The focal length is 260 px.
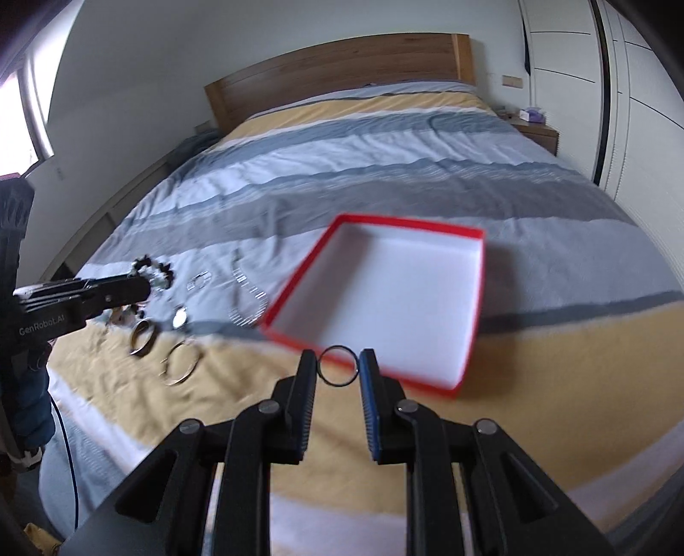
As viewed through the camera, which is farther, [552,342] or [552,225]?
[552,225]

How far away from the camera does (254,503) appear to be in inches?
1.52

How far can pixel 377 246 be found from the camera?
0.360 m

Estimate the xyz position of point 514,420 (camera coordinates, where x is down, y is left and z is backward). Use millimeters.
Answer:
(117, -155, -172)

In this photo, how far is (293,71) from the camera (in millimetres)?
1268

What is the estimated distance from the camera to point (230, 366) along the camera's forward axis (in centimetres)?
27.6

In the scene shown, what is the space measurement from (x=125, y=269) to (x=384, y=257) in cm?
65.4

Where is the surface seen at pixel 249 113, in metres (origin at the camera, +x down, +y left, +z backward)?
(-1.251, 0.646, -1.507)

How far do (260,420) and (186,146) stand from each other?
2160 mm

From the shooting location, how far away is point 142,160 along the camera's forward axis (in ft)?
4.381

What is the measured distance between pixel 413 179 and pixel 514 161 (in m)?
0.318

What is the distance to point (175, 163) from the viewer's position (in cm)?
155.1

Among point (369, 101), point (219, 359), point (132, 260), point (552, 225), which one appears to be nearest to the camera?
point (219, 359)

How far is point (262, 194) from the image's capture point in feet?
1.907

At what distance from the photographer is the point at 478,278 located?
0.276 m

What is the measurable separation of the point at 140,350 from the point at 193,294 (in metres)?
0.134

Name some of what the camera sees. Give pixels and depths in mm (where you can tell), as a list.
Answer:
- striped bed (385, 179): 504 mm
- red-rimmed box (468, 317)
- thin dark ring (338, 371)
- thin metal hoop (182, 364)

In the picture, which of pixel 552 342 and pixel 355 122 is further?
pixel 355 122
